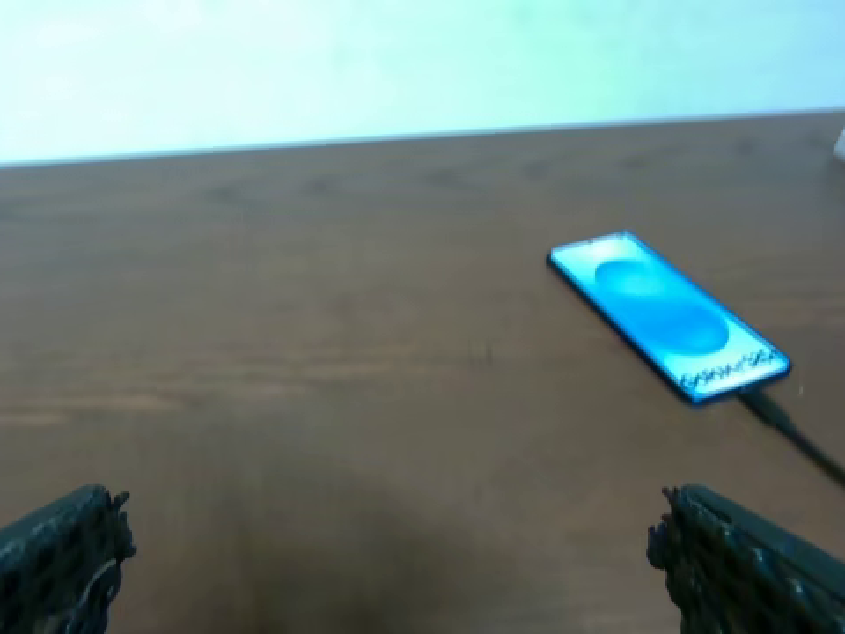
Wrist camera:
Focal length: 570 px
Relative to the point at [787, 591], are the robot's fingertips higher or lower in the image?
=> higher
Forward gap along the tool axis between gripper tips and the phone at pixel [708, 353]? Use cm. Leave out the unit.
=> 22
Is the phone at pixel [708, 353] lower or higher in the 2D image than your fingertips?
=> higher
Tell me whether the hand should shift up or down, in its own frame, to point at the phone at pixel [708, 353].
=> down
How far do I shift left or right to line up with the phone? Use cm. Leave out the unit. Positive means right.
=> +19
